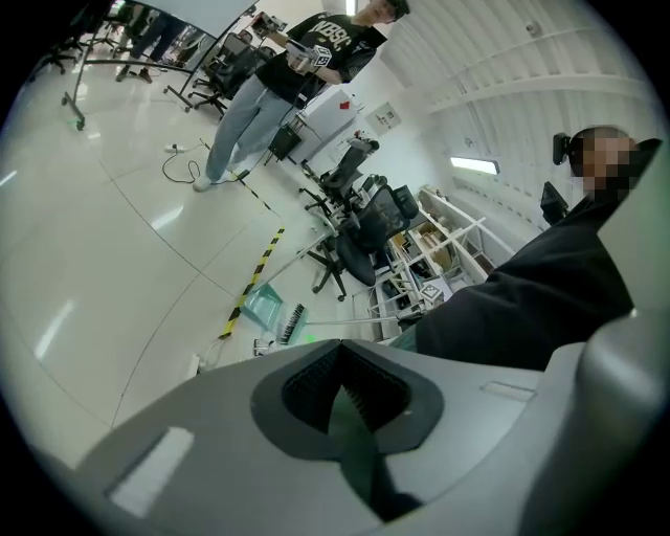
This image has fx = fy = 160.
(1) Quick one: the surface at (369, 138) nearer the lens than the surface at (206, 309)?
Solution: No.
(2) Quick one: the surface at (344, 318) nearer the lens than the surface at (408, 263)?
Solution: Yes.
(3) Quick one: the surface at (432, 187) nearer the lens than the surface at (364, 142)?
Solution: No.
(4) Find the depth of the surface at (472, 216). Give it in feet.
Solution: 9.1 feet.
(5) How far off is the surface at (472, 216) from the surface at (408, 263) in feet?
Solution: 7.4 feet.
